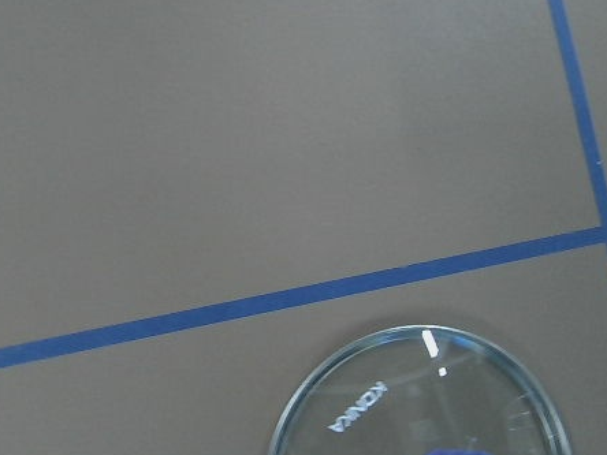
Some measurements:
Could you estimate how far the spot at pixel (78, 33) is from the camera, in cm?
35.9 cm
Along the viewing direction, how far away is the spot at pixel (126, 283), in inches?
13.7 in
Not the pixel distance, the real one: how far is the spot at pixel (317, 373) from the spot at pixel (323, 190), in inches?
4.1 in
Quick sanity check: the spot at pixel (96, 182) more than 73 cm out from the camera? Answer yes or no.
no
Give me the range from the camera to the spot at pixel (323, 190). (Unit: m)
0.368 m
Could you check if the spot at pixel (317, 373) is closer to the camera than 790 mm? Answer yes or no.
yes
